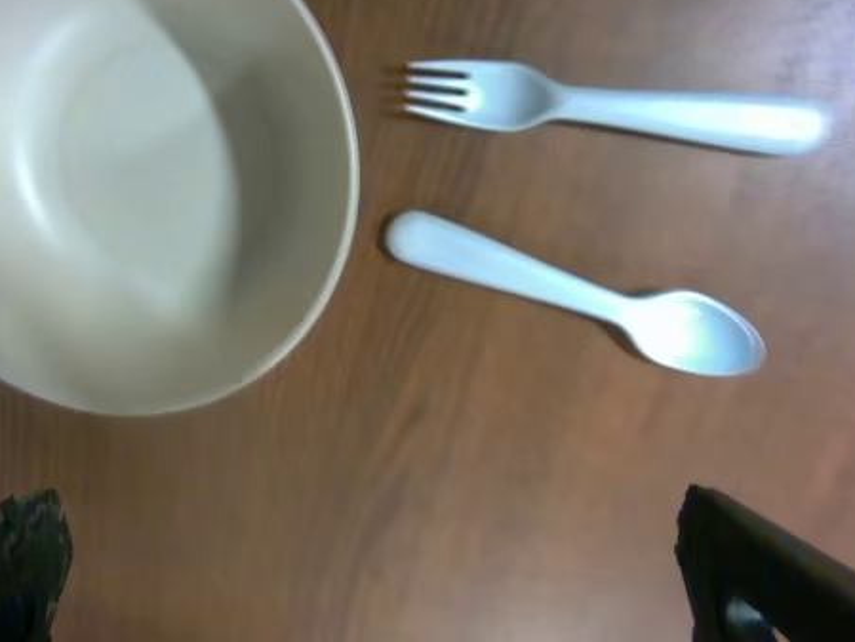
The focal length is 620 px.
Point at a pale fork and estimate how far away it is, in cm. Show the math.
Location: (497, 98)
Opposite edges: (406, 87), (829, 125)
Span in the image = sqrt((829 - 406)^2 + (125 - 87)^2) = 425 px
Physical span ≈ 16.1 cm
Depth = focal length * physical span / span in the image = 620 * 16.1 / 425 = 23.5 cm
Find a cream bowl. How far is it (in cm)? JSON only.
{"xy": [99, 130], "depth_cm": 25.7}
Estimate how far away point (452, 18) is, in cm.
23.6
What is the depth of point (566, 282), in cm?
25.7
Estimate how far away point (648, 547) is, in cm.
29.8
